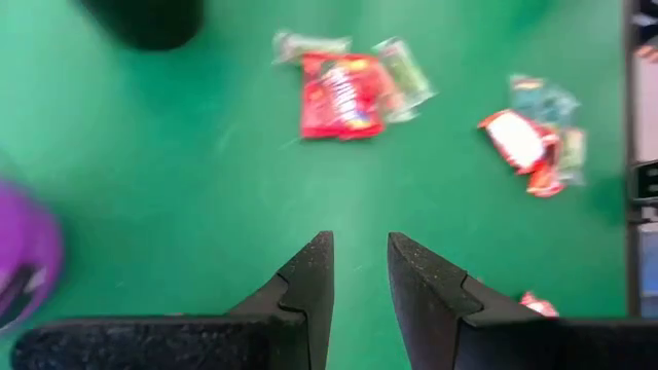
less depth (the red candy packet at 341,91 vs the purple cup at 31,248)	purple cup
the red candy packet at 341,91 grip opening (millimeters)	75
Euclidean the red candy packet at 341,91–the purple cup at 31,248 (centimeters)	26.5
